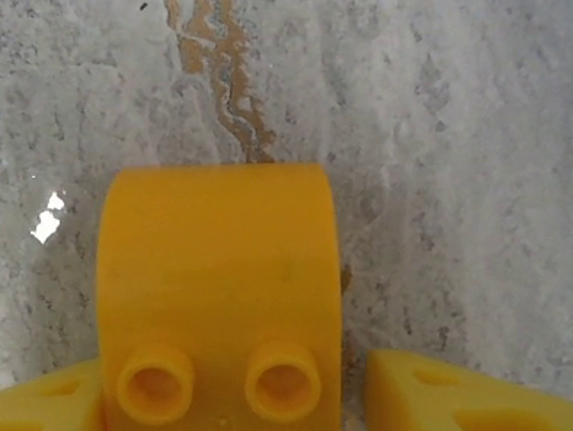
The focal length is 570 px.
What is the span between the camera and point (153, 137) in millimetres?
85

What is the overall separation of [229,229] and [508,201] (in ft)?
0.150

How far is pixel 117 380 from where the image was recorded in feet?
0.242

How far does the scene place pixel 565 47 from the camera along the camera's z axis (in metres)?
0.085

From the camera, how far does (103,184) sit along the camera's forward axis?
87 mm

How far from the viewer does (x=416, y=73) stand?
0.278 feet

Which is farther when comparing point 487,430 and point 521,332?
point 521,332

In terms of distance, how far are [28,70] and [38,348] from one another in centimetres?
4.6

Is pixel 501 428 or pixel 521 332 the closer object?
pixel 501 428

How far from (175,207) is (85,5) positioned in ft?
0.109

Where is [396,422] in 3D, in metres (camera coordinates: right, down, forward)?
(0.015, 0.028, 0.081)

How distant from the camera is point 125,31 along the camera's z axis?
0.263ft

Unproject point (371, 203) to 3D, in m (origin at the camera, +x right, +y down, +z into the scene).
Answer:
(0.013, -0.002, 0.090)

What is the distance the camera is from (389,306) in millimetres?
95

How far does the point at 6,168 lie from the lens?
0.279 feet

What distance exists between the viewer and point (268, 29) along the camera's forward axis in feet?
0.267

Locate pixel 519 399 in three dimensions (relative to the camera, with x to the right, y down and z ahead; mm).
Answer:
(29, 23, 76)

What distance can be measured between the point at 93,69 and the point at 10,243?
3.2 cm

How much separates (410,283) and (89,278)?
0.052m

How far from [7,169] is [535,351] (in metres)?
0.091
